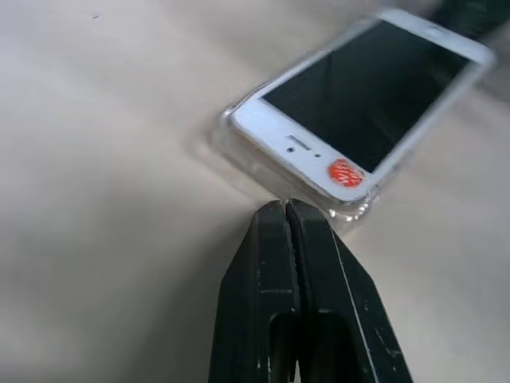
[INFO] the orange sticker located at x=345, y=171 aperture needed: 0.5 in
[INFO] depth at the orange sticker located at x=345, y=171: 4.3 in
